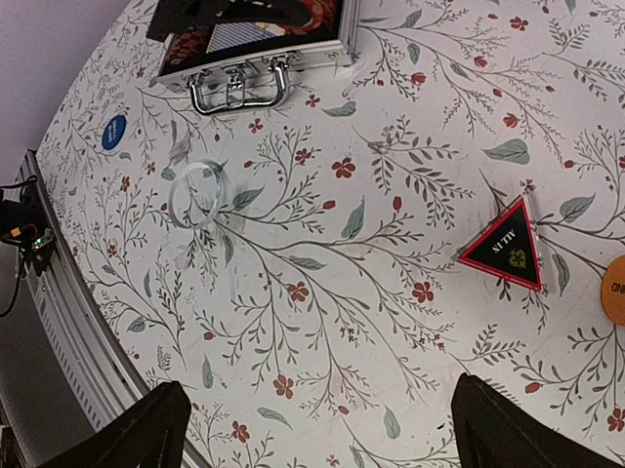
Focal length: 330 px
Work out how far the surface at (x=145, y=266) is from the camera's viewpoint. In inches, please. 12 in
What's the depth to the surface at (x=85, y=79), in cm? 45 cm
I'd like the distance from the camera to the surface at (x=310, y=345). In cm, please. 23 cm
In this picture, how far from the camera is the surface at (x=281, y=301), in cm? 24 cm
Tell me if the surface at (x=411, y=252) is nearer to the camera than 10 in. yes
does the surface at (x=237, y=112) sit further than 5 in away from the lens yes
